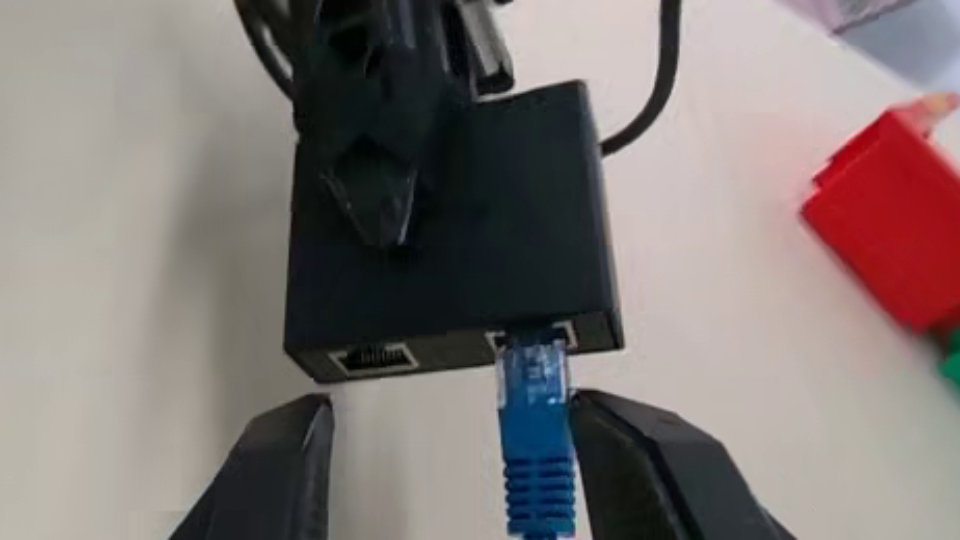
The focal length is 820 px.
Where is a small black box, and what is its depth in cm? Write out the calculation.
Pixel: (508, 252)
Opposite edges: (290, 254), (605, 214)
Size in the image = sqrt((605 - 290)**2 + (254 - 214)**2) = 318 px
Actual size ~ 5.5 cm
Distance = focal length * actual size / size in the image = 820 * 5.5 / 318 = 14.2 cm
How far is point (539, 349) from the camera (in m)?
0.127
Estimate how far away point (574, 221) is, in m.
0.135
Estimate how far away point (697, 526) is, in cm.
6.7
